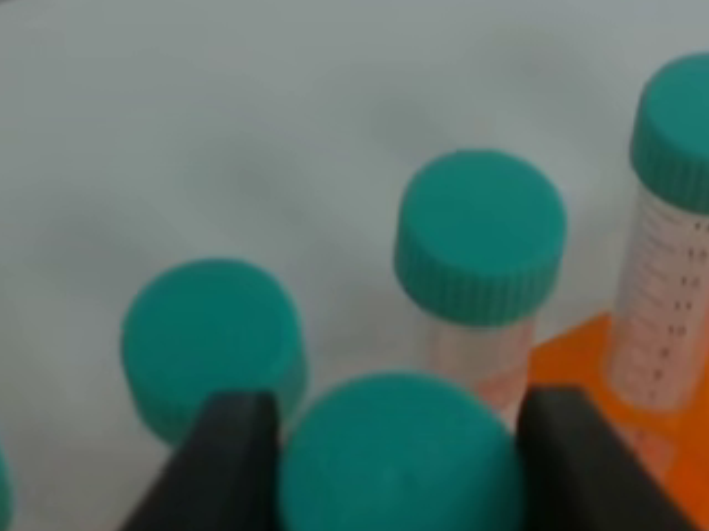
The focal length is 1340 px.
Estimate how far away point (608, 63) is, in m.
0.394
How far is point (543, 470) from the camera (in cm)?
10.2
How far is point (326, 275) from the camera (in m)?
0.349
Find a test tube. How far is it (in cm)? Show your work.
Location: (399, 518)
Edges: (282, 528), (521, 528)
Apparent span = 521 - 282 = 239 px
Real span ≈ 1.8 cm
Distance from the camera = focal length * real span / apparent span = 1340 * 1.8 / 239 = 10.1 cm
